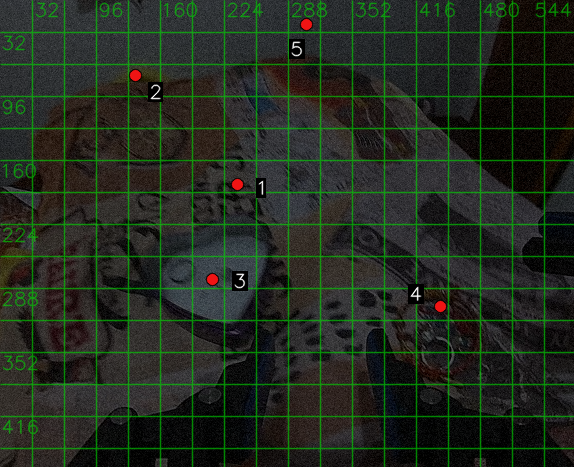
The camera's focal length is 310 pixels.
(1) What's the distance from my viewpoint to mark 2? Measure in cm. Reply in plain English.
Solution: Mark 2 appears at a camera distance of 105.6 centimetres.
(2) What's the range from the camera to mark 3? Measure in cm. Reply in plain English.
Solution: In camera coordinates, mark 3 has a depth of 22.2 centimetres.
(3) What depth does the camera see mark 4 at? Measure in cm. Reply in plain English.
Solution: From the look of it, mark 4 is 18.0 centimetres from the camera.
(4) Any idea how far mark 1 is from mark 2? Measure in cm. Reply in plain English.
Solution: In the real scene, mark 1 and mark 2 are separated by 113.3 centimetres, point to point.
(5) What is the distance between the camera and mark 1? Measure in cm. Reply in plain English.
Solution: Mark 1 has a depth from the camera of 32.8 centimetres.
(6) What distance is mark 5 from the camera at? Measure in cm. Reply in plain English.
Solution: From where the picture was taken, mark 5 is about 117.4 centimetres away.
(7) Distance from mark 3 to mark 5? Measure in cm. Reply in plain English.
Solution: Mark 5 and mark 3 are 139.3 centimetres apart.
